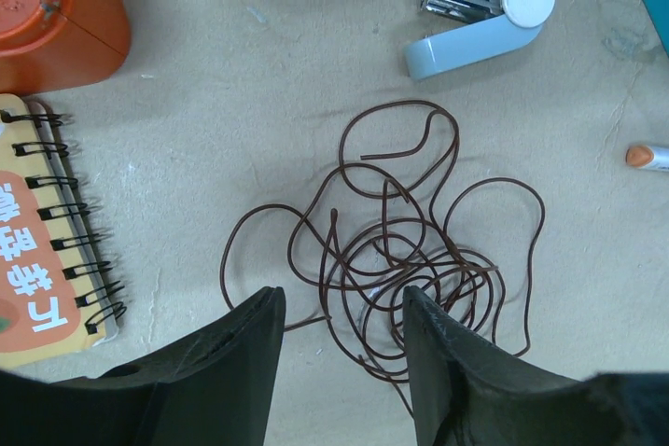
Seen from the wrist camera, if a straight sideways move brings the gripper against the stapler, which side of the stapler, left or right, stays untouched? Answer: right
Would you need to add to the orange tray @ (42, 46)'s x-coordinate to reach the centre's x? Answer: yes
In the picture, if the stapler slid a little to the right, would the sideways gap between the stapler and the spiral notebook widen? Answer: yes
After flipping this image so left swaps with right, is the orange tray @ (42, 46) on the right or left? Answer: right
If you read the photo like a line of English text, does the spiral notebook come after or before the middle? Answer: before
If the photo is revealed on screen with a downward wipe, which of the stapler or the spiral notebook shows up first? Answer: the stapler
